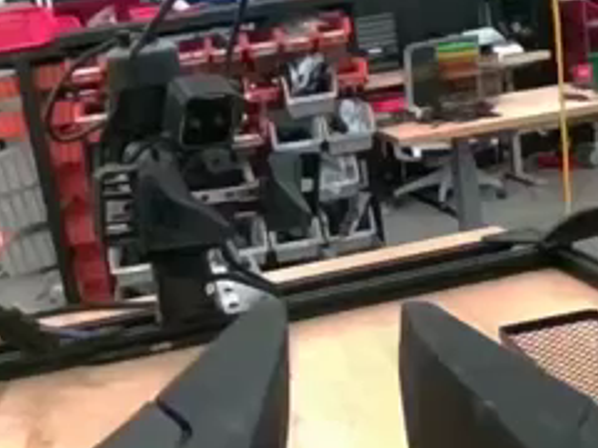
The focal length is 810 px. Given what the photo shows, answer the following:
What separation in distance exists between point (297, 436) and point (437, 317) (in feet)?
1.552

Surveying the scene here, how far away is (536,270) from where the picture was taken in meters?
0.809

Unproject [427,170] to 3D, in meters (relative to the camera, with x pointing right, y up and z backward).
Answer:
(0.671, 0.286, -4.296)

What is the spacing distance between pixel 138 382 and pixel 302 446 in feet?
0.663

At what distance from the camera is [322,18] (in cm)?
228.8

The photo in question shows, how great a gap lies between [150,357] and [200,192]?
0.186 m

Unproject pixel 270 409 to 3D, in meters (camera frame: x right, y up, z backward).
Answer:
(-0.003, -0.017, -0.077)

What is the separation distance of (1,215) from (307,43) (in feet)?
4.222

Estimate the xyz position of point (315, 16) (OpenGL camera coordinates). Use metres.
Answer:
(0.043, 0.595, -2.285)

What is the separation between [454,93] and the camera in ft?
9.041

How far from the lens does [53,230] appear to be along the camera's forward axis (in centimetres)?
262.7

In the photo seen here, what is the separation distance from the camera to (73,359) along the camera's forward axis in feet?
2.438

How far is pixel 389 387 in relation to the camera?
60.9 cm

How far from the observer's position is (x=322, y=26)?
2284 millimetres

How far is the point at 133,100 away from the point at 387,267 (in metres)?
0.335

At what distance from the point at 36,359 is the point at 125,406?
0.142 m

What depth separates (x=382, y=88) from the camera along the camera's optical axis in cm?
280.8

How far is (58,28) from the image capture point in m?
2.508
